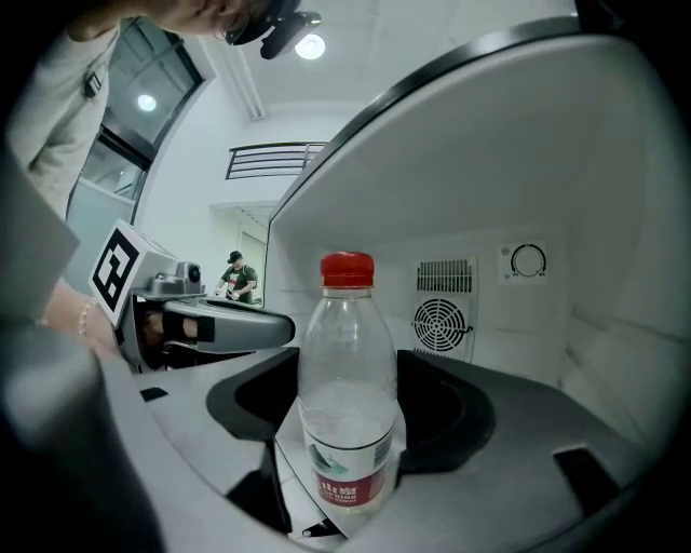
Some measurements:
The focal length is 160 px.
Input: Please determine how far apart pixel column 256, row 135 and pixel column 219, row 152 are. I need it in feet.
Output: Best guess: 3.0 feet.
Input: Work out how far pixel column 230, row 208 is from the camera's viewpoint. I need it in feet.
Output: Close to 9.6 feet.
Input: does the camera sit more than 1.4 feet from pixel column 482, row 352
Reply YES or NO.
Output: NO
